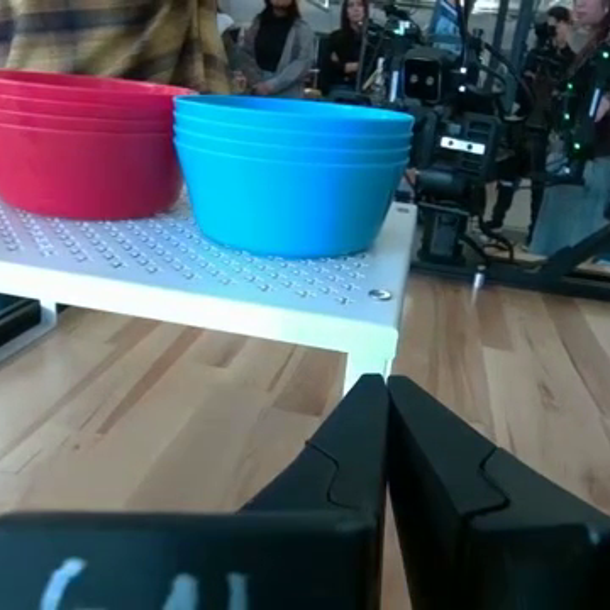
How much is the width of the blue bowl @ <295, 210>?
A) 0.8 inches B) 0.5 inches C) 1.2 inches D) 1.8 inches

D

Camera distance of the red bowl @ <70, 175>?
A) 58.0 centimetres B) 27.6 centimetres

B

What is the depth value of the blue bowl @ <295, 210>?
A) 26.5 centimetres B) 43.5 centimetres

A

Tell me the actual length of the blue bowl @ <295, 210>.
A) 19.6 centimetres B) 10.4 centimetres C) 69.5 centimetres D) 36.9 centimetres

B

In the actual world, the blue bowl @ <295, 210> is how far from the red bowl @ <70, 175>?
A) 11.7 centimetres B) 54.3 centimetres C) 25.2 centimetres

A

